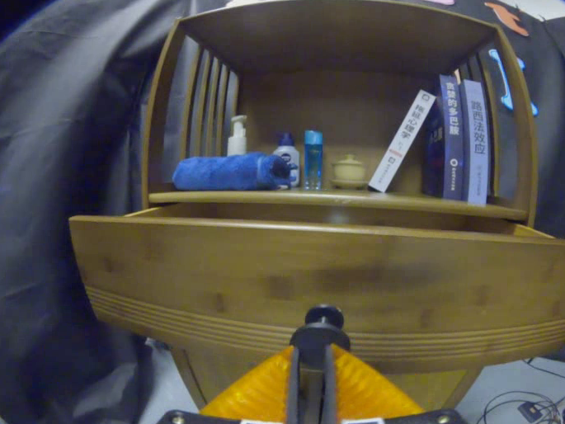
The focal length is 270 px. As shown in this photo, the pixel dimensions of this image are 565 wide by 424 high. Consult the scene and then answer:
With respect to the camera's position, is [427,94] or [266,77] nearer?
[427,94]

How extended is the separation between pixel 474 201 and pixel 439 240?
12.46 inches

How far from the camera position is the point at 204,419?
61 mm

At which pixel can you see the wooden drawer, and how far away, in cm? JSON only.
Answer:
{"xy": [342, 278], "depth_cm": 16.1}

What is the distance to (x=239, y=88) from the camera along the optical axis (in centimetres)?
71.1

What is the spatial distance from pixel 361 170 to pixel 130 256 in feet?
1.642

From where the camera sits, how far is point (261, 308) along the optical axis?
0.587ft

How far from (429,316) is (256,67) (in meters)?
0.761

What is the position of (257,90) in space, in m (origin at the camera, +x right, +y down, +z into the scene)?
(-0.080, -0.402, 0.705)

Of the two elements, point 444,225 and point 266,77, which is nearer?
point 444,225

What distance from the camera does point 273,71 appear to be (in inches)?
26.51

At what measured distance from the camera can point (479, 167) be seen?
35.9 centimetres

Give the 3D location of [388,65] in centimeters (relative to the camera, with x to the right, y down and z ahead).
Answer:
(25.1, -45.1, 56.9)

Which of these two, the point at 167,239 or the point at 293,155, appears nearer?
the point at 167,239

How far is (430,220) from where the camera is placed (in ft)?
1.100

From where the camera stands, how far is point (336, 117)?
2.189 ft

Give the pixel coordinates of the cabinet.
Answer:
[342, 39]

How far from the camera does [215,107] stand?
605 mm

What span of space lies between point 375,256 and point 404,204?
0.598 feet
